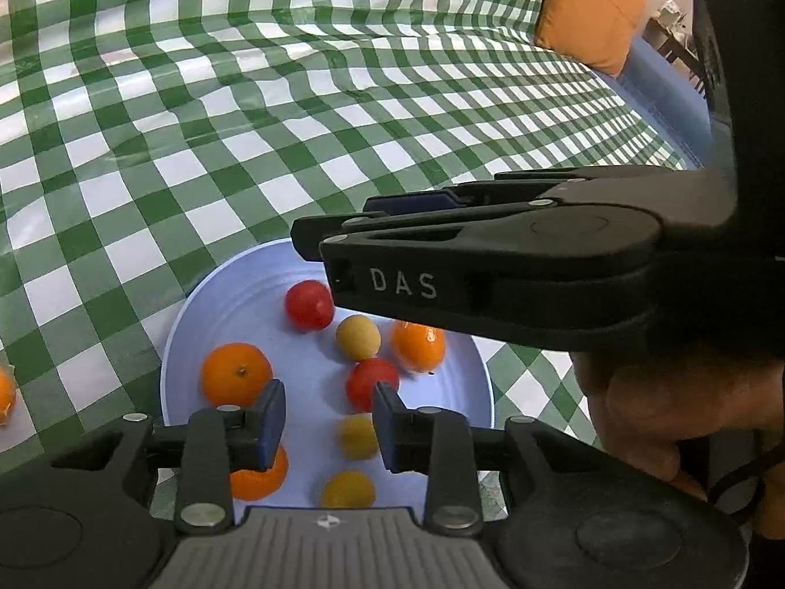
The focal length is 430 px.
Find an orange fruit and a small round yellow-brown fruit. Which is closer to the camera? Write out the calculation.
Orange fruit: pixel (235, 371), depth ≈ 20.9 cm
Small round yellow-brown fruit: pixel (357, 335), depth ≈ 25.3 cm
Comparison: 20.9 < 25.3
Closer: orange fruit
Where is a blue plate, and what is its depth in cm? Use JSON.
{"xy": [235, 303], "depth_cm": 25.2}
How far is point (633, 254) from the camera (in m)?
0.061
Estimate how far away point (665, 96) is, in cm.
93.8
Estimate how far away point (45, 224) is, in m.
0.241
